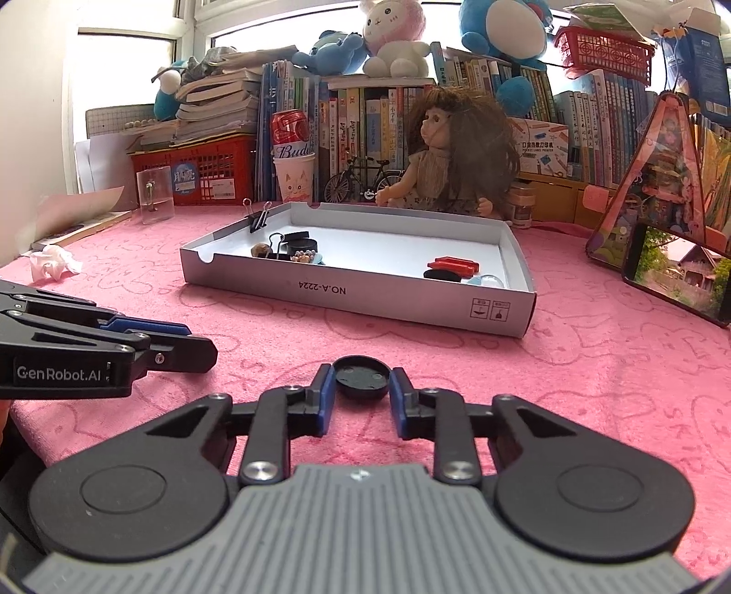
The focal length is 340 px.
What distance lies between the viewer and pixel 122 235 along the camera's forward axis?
48.4 centimetres

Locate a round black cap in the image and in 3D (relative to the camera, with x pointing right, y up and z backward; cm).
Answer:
(361,377), at (0.0, -4.2, -16.2)

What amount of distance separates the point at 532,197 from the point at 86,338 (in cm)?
57.3

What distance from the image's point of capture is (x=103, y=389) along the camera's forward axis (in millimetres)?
92

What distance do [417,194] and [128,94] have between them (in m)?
0.819

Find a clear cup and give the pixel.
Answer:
(155, 194)

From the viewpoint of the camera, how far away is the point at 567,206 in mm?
507

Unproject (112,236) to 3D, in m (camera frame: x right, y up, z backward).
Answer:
(-0.437, 0.094, -0.476)

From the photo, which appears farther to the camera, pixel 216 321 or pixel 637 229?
pixel 637 229

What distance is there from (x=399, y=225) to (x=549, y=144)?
1.072 feet

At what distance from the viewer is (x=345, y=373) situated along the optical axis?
165 millimetres

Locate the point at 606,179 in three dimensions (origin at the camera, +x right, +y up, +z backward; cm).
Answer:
(45.0, 20.5, -48.5)

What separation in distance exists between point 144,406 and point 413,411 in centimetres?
15.0

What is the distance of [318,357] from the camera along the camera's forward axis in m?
0.204

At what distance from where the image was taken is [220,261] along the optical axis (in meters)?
0.268

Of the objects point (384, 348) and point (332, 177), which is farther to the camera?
point (332, 177)

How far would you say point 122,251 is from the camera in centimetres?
39.9

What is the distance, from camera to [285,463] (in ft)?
0.199

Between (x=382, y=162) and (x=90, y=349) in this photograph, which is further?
(x=382, y=162)
